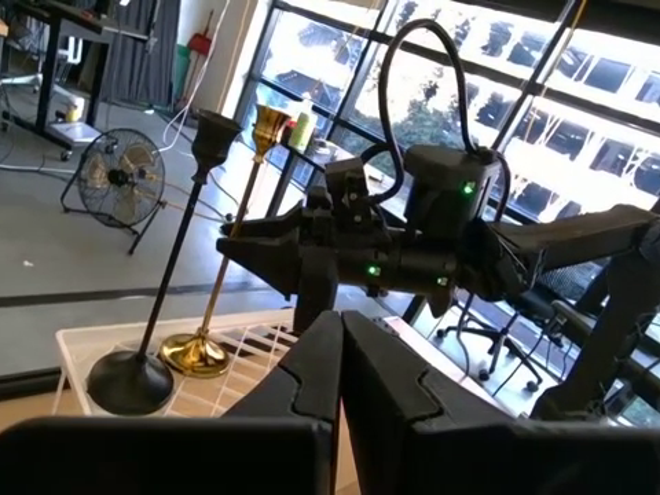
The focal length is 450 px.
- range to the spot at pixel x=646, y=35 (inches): 117.9
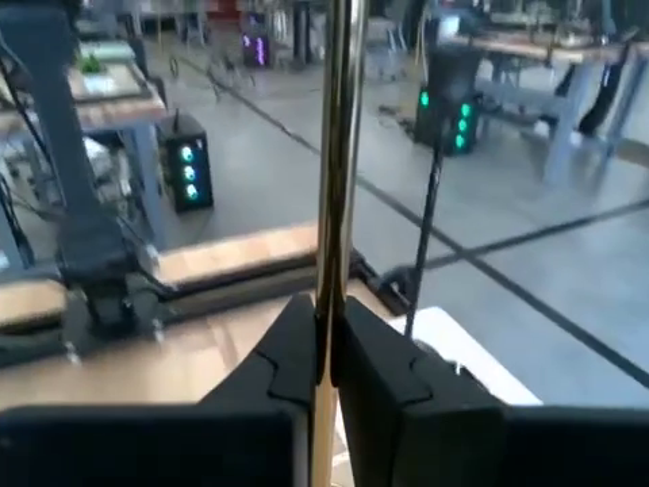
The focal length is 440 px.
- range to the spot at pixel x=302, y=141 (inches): 150.4
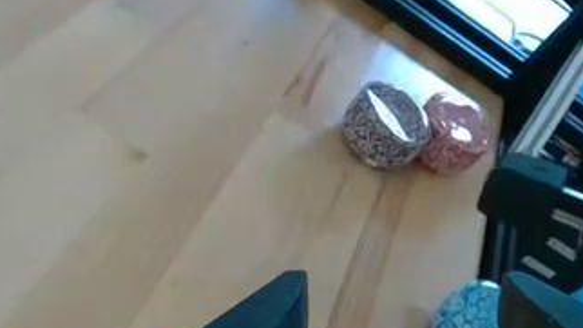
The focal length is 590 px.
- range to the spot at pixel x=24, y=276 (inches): 11.2
